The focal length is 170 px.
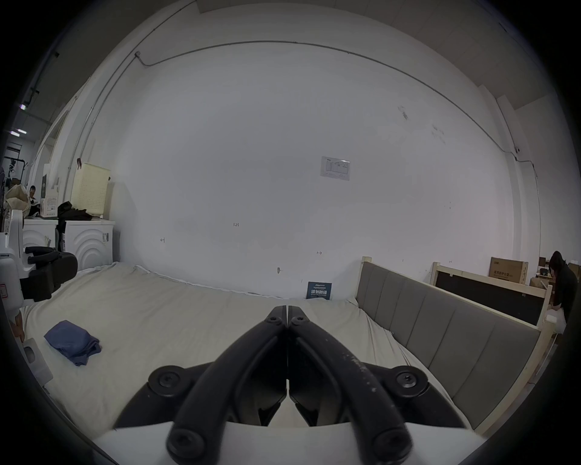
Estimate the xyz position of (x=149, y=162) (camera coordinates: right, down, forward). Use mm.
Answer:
(-1310, -653, 1146)

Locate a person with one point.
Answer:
(563, 282)

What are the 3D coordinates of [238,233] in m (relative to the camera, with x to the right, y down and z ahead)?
(-0.372, 0.004, 1.186)

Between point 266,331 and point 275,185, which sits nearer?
point 266,331

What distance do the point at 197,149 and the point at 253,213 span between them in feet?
2.420

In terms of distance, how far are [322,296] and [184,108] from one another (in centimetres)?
207.5

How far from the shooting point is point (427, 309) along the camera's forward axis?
45.8 centimetres

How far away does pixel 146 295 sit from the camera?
27.25 inches

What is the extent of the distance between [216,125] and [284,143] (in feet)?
2.003

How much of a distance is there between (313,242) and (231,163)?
84.9 cm

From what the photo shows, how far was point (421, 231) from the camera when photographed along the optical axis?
1240 mm

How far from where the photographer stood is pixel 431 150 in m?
1.234

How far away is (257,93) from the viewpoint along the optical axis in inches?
46.02

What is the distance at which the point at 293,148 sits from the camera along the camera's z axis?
3.914 feet

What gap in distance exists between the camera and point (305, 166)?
1.199m

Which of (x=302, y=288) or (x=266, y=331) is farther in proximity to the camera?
(x=302, y=288)

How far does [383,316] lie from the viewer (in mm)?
716

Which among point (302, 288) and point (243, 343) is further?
point (302, 288)
